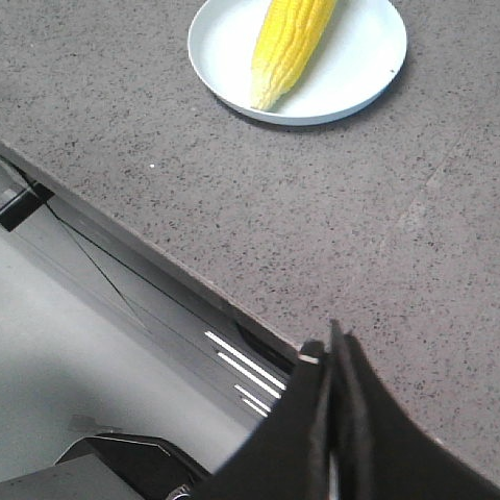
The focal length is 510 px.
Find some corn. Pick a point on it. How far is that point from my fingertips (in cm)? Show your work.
Where the fingertips would meet: pixel (337, 378), depth ≈ 11.7 cm
Corn: pixel (296, 23), depth ≈ 40.7 cm
Ahead = object depth - fingertip depth = 40.7 - 11.7 = 29.0 cm
Right of the fingertips ≈ -2.5 cm
Down from the fingertips ≈ -20.1 cm
Straight-line distance = sqrt(ahead^2 + right^2 + down^2) = sqrt(29.0^2 + (-2.5)^2 + (-20.1)^2) = 35.4 cm
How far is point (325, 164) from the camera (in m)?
0.395
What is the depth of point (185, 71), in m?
0.443
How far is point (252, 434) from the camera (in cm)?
7.7
